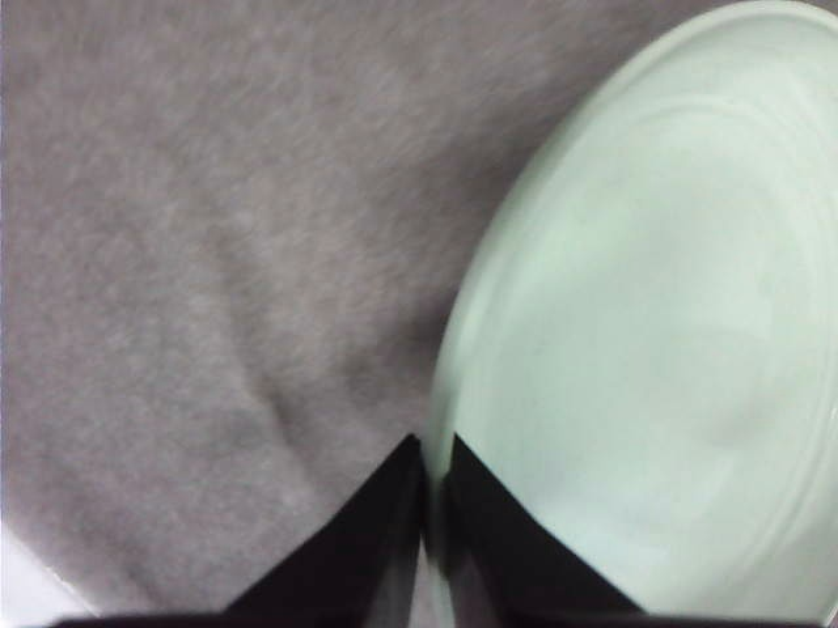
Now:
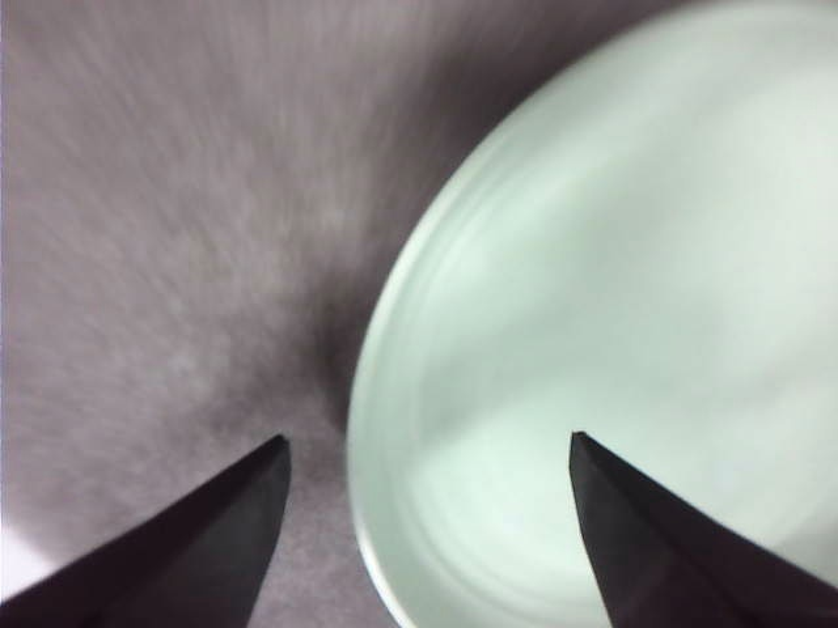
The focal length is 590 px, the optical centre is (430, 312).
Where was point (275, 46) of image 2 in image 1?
[188, 80]
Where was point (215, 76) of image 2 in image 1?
[140, 105]
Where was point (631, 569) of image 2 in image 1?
on the gripper
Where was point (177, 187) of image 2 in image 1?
[111, 193]
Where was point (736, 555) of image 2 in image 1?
on the gripper
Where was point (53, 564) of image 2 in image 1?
[8, 522]
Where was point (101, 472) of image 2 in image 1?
[50, 438]
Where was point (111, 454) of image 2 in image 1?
[59, 421]
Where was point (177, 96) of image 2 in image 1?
[110, 120]
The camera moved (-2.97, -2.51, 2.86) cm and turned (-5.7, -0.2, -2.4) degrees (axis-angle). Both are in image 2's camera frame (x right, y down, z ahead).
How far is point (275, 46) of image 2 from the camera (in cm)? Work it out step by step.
In image 1: (188, 80)
Lens distortion: small
With the camera's turn undone = (188, 80) rotated by (5.7, 0.2, 2.4) degrees = (191, -1)
Disparity in x = 191 - 275 = -84 px
Pixels from centre = 191 - 430 = -239 px
Depth = (focal length · move right - pixels from centre · move ahead) / disparity = (590 · (-2.97) - (-239) · 2.86) / (-84) = (-1752.3 - (-683.54)) / (-84) = -1068.76 / (-84) = 12.7 cm
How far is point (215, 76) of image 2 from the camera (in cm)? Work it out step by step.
In image 1: (140, 105)
Lens distortion: small
With the camera's turn undone = (140, 105) rotated by (5.7, 0.2, 2.4) degrees = (141, 24)
Disparity in x = 141 - 215 = -74 px
Pixels from centre = 141 - 430 = -289 px
Depth = (focal length · move right - pixels from centre · move ahead) / disparity = (590 · (-2.97) - (-289) · 2.86) / (-74) = (-1752.3 - (-826.54)) / (-74) = -925.76 / (-74) = 12.5 cm
